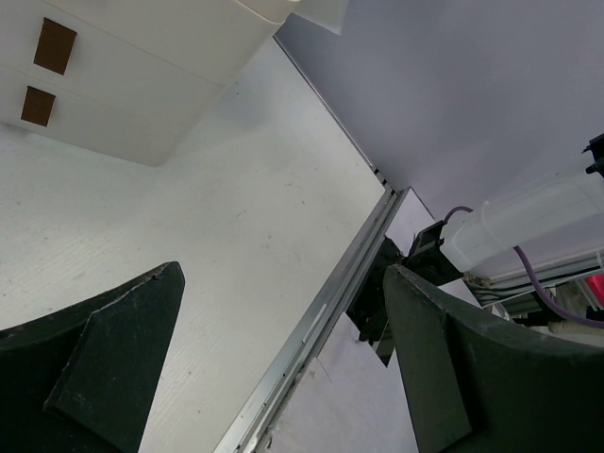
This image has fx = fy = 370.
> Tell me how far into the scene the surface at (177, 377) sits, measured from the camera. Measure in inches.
14.2 in
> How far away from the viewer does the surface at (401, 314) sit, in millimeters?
127 mm
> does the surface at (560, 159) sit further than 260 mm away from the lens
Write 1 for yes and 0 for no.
1
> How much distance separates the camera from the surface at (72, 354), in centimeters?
7.9 cm
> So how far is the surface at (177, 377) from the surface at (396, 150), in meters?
0.618 m
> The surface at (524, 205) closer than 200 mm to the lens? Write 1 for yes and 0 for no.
0
